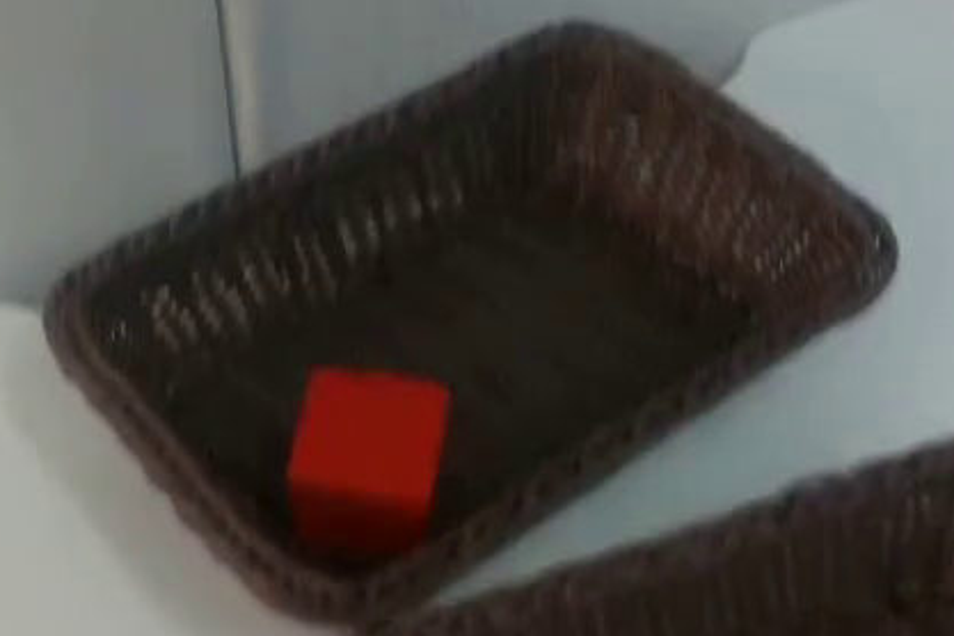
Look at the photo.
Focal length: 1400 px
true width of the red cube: 2.0 inches
